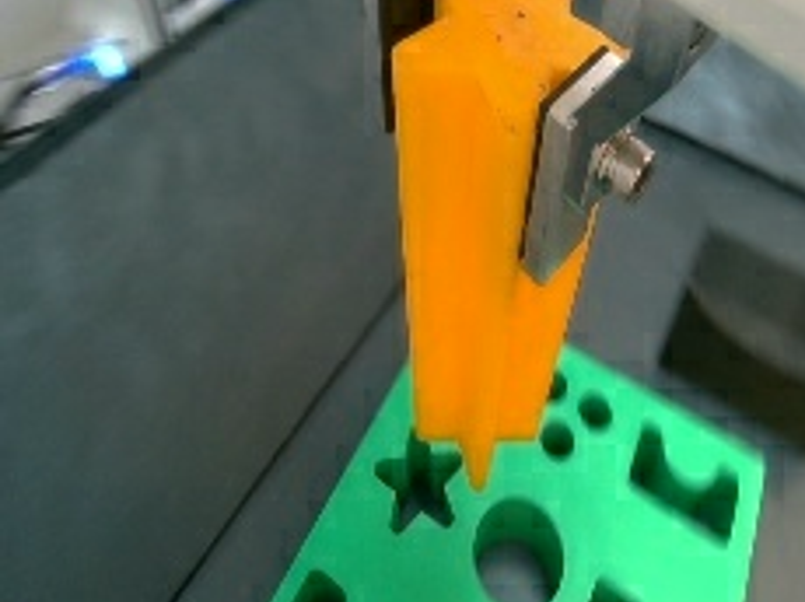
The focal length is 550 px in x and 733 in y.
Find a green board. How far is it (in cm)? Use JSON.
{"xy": [628, 530], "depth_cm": 32.6}
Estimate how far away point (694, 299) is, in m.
0.391
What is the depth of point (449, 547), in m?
0.322
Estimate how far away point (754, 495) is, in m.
0.336
